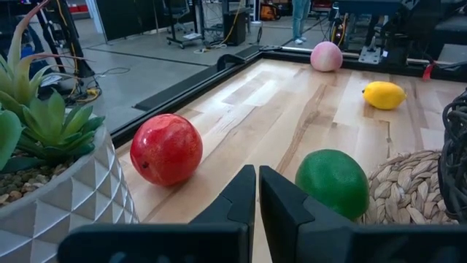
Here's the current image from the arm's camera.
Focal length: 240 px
- I'd like to know the width of the red apple @ <166, 152>.
(A) 5 in (B) 3 in
- B
- I need to know which is nearer the camera, the plant pot @ <85, 197> or the red apple @ <166, 152>.
(A) the red apple (B) the plant pot
- B
- Please report the distance between the lens and the green lime.
(A) 8 in (B) 14 in
- A
